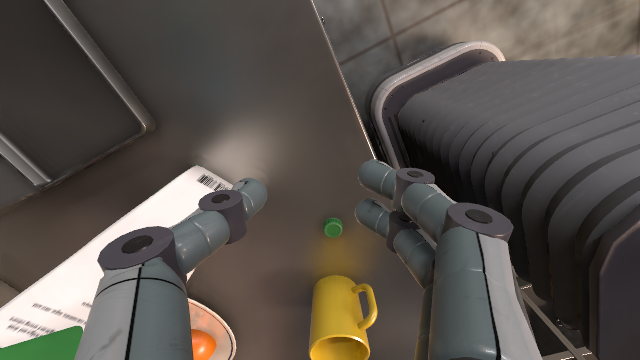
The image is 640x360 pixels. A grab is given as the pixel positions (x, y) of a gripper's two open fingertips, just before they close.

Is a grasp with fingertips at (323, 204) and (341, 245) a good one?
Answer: Yes

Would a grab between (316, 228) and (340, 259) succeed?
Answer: No

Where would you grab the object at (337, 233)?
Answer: [[315, 227], [351, 224]]

